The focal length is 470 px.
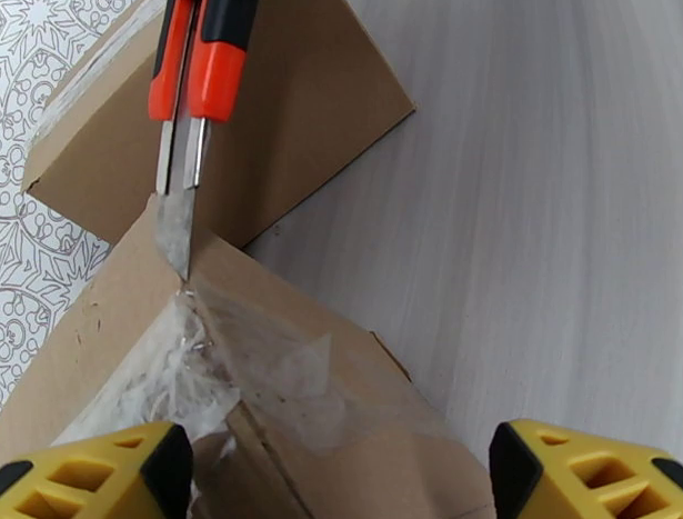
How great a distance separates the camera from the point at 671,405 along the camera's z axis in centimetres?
17.1

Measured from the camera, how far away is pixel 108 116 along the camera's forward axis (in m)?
0.229

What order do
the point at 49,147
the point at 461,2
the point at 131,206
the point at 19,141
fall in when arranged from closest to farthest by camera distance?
the point at 49,147 → the point at 131,206 → the point at 461,2 → the point at 19,141

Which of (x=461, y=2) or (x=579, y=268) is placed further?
(x=461, y=2)

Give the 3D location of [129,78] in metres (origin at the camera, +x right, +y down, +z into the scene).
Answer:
(-0.114, -0.095, 0.218)

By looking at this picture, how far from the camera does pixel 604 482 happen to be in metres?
0.070

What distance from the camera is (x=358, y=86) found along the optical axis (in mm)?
285

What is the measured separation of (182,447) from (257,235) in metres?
0.268

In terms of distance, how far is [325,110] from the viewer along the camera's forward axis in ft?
0.949

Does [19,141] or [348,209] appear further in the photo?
[19,141]

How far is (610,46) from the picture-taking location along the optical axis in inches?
10.13

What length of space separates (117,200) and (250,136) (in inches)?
3.83

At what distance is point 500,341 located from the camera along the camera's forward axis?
0.763 ft

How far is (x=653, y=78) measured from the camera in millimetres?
233

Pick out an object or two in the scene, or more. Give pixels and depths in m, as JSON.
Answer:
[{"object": "orange-and-black utility knife", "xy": [204, 69], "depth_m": 0.108}]

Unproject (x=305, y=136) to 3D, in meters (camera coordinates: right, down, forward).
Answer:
(-0.023, -0.080, 0.298)

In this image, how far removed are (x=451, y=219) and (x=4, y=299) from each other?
0.438 m

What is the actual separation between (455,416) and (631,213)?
0.471 ft
